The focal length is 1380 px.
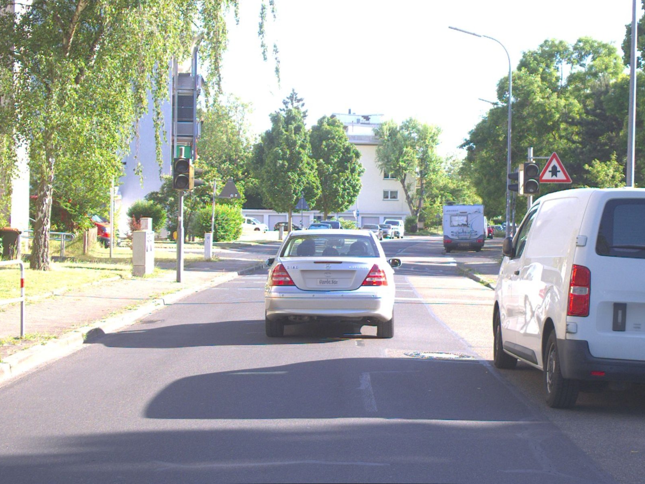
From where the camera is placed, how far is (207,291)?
1184 inches

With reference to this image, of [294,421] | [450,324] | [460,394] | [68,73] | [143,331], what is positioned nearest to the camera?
[294,421]

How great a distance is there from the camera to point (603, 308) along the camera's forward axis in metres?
11.1

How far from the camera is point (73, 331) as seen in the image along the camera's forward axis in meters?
18.1

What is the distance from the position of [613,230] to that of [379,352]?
543cm

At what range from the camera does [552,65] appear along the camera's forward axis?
245 feet

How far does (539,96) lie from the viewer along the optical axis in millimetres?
73517

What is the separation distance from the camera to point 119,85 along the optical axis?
31.8 metres

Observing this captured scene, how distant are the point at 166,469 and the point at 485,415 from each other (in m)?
3.49

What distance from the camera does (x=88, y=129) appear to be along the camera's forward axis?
30260 mm

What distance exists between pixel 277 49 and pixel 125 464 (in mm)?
23026

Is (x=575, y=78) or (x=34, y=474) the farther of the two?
(x=575, y=78)

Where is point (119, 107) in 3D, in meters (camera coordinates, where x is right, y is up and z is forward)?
(-4.58, 3.00, 31.24)

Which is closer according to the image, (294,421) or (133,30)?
(294,421)

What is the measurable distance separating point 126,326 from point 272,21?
1214cm

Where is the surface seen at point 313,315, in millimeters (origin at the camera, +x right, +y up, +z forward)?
(-112, -884, 16785)

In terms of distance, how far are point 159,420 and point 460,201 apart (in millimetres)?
65893

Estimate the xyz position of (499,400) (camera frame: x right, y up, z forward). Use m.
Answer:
(1.58, -1.40, 12.31)

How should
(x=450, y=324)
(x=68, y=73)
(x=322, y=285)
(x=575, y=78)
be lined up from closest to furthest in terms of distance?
(x=322, y=285), (x=450, y=324), (x=68, y=73), (x=575, y=78)

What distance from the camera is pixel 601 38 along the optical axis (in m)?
76.0

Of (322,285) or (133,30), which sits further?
(133,30)

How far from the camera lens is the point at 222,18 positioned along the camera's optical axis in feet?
109

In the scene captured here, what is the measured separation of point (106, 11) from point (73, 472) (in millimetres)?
23092
